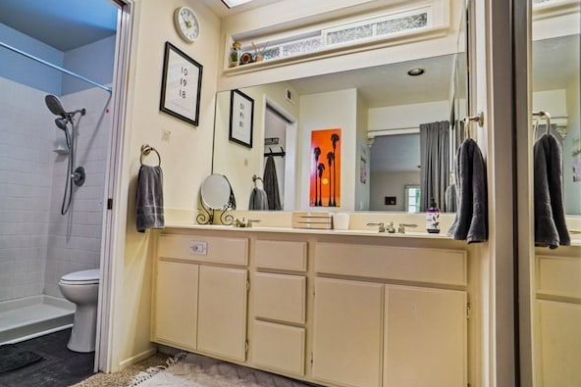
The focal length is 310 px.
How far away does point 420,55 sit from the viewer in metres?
2.04

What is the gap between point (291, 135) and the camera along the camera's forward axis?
2.42 metres

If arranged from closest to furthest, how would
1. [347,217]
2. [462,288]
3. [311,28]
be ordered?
[462,288] < [347,217] < [311,28]

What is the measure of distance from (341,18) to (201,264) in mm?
1964

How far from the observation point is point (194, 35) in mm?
2371

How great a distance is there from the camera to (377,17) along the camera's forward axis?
86.6 inches

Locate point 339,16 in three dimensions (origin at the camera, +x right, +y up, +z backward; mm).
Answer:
(349, 1283, -2307)

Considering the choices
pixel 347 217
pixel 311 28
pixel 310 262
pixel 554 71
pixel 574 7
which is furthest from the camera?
pixel 311 28

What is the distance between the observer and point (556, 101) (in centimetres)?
81

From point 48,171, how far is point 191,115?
177 cm

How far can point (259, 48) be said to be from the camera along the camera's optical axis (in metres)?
2.59

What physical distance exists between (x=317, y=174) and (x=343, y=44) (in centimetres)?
93

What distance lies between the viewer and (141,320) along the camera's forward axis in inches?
76.1

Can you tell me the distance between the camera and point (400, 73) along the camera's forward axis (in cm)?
211

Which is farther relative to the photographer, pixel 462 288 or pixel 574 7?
pixel 462 288

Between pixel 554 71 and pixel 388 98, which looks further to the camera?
pixel 388 98

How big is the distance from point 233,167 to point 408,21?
1620 millimetres

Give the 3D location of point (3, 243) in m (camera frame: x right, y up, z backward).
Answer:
(-2.50, -0.44, -2.68)

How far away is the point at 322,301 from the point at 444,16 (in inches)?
73.5

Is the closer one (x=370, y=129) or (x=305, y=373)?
(x=305, y=373)

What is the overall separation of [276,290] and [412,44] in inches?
69.0

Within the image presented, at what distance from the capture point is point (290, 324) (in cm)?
161

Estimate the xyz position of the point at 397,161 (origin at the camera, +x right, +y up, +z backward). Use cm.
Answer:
(70, 21, -208)
